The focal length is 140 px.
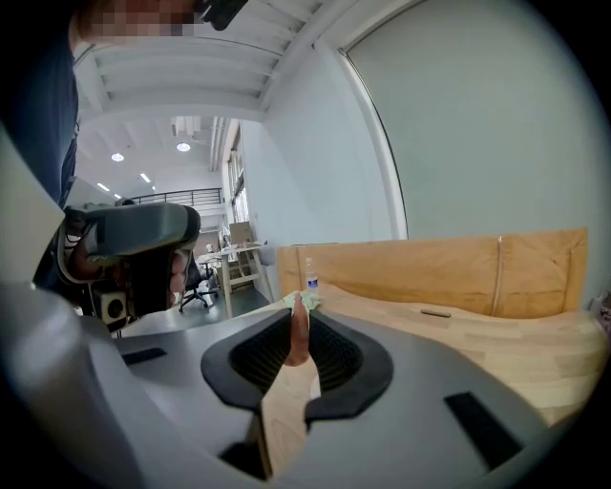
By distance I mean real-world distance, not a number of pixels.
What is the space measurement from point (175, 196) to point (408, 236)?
815.0 cm

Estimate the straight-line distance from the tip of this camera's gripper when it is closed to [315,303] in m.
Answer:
0.616

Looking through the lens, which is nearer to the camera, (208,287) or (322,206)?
(322,206)

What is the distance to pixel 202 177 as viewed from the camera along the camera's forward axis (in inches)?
227.01

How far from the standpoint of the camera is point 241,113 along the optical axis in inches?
55.00

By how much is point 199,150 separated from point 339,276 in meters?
7.946

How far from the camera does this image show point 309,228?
1.167m

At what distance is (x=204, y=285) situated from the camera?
2211 mm

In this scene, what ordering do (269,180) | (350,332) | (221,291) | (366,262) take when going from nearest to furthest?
(350,332), (366,262), (269,180), (221,291)

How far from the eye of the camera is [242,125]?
102.29 inches

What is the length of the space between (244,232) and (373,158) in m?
2.276

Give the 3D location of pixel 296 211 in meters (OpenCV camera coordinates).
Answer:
(-0.070, -0.273, 1.294)

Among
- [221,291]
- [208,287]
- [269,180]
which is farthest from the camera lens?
[221,291]

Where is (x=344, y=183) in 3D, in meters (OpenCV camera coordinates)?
(0.240, -0.346, 0.816)

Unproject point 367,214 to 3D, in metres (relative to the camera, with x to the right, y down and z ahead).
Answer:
(0.333, -0.144, 0.722)

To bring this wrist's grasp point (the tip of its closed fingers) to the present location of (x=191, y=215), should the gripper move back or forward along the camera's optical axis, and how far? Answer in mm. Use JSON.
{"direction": "back", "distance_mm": 19}

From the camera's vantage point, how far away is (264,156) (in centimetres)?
173.7

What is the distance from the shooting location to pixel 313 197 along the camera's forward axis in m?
1.073

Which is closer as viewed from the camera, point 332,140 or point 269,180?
point 332,140

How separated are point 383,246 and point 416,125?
0.696 m

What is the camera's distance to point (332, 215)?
3.075ft

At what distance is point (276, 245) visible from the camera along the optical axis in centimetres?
176.4

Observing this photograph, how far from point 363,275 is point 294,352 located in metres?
0.738

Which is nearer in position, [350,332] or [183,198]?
[350,332]

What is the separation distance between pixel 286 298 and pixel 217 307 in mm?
1967

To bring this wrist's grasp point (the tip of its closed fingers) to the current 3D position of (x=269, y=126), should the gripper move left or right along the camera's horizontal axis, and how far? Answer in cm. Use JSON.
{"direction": "left", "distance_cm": 43.1}

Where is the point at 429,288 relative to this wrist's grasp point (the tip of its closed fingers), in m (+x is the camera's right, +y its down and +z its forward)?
(0.527, 0.145, 0.369)
